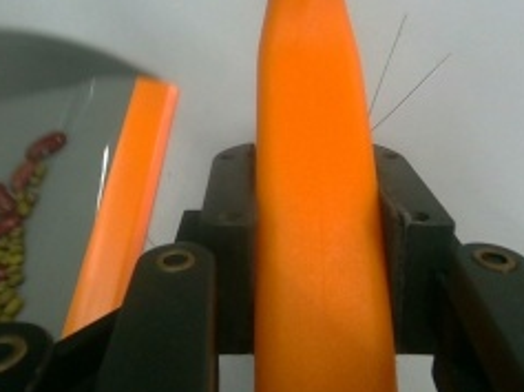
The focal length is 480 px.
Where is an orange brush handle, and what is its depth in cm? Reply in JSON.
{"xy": [326, 377], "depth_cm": 7.2}
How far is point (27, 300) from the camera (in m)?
0.156
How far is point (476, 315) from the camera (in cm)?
6.2
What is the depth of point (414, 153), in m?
0.173
